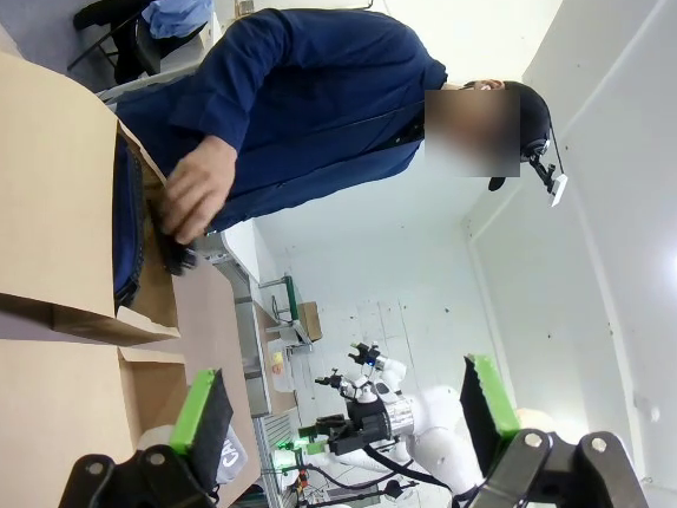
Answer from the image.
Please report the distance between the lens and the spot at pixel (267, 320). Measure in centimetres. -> 243.0 cm
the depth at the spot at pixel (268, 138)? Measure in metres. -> 0.747 m
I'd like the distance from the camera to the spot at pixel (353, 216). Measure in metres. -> 3.625 m
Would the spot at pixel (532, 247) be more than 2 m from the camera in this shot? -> yes
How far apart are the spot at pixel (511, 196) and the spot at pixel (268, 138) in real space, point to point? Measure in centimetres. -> 278.9 cm
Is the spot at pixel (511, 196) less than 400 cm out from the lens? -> yes
